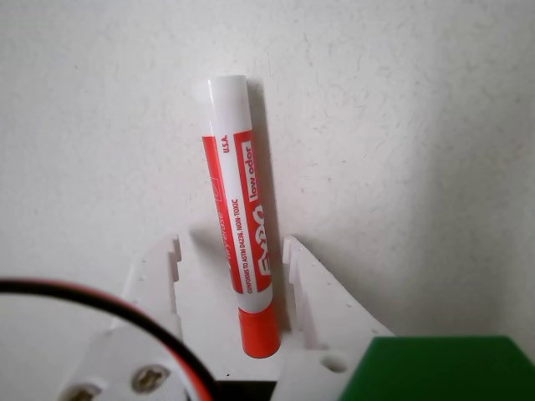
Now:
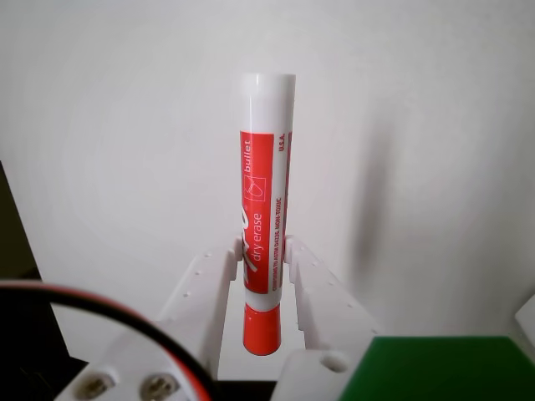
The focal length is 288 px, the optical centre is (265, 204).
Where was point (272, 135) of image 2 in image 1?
moved
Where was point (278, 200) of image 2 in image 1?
moved
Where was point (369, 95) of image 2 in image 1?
[326, 228]
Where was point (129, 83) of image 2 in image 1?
out of view
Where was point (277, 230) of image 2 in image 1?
moved
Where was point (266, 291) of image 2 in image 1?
moved
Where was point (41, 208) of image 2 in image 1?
out of view
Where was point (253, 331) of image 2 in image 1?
moved
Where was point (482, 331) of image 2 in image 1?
out of view
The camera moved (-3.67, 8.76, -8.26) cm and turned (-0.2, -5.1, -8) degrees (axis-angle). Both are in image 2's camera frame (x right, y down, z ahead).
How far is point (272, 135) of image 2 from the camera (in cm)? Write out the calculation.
In image 1: it moved, so can't triangulate
Depth by eye: about 11.6 cm
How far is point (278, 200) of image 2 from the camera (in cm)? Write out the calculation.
In image 1: it moved, so can't triangulate
Depth by eye: about 12.9 cm
